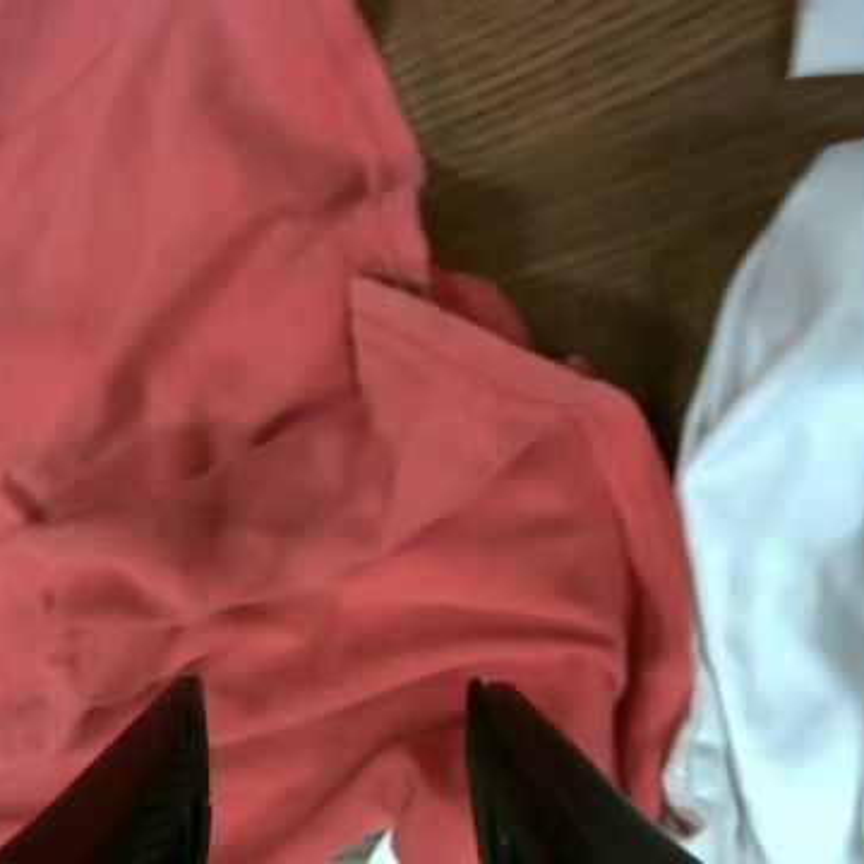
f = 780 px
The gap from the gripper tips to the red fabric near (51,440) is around 6.9 in.
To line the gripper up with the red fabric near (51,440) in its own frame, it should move 3.7 in to the left and 1.3 in down.
